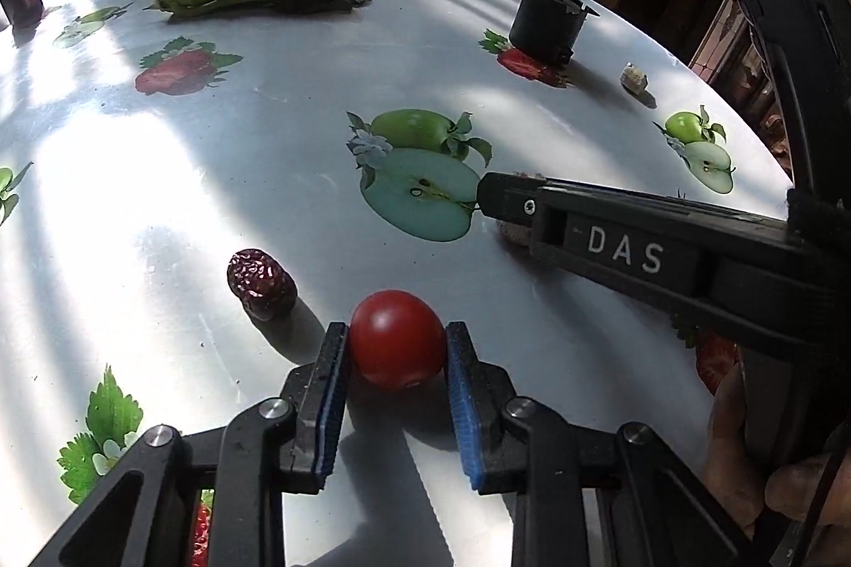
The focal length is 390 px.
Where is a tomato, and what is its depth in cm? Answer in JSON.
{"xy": [397, 338], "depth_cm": 10.5}
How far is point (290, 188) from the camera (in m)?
0.17
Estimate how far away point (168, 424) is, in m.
0.10
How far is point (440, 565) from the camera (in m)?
0.09
